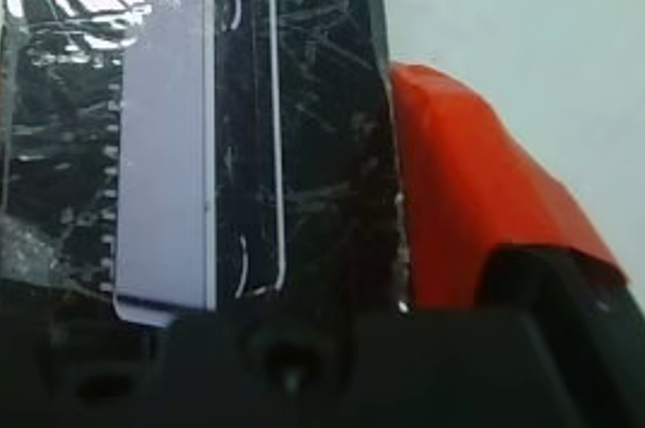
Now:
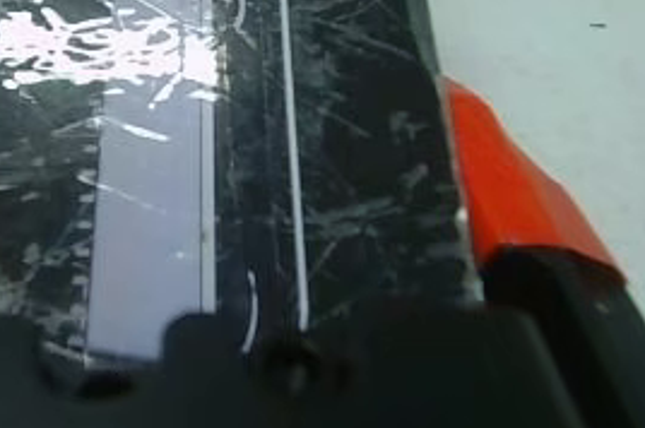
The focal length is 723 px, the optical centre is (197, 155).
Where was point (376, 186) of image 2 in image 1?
moved
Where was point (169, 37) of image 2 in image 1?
moved
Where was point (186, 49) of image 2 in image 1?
moved
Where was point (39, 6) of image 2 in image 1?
moved
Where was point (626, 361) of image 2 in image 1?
on the gripper
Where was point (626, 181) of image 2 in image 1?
out of view
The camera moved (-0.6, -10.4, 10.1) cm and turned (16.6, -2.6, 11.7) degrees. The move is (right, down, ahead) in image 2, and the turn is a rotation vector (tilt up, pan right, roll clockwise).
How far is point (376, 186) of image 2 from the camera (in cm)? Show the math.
In image 1: it moved, so can't triangulate
Estimated depth: about 8.7 cm
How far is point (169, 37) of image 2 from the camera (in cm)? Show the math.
In image 1: it moved, so can't triangulate
Estimated depth: about 9.9 cm
